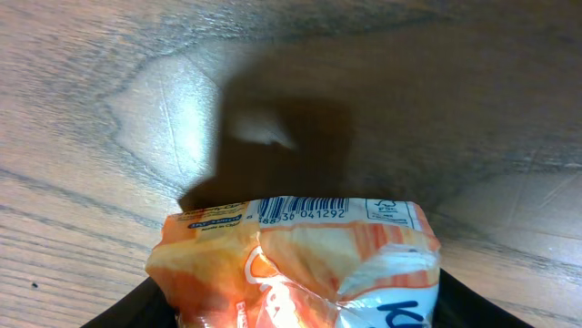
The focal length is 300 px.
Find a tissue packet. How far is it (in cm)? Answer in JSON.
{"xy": [294, 262], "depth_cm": 6.4}
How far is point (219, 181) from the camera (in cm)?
8.8
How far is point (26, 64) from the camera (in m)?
0.076
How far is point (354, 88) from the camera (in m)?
0.072
